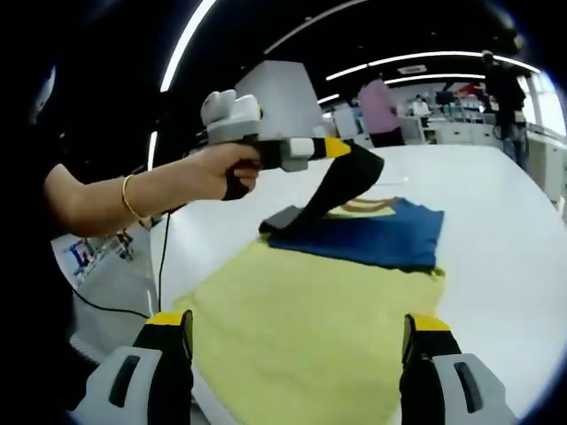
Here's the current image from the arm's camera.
Compute the depth of the dark blue garment in camera coordinates. (in inches)
If it isn't there, say "skip". Answer: 11.2
